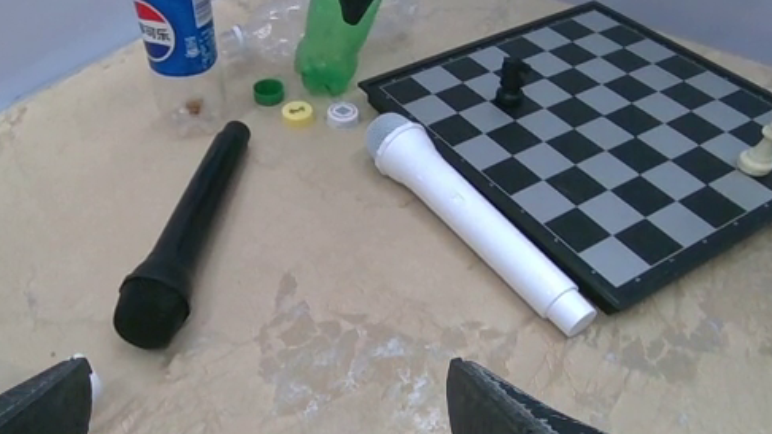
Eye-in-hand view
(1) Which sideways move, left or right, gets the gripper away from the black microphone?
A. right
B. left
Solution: A
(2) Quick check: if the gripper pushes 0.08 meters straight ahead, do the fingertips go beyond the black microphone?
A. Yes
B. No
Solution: B
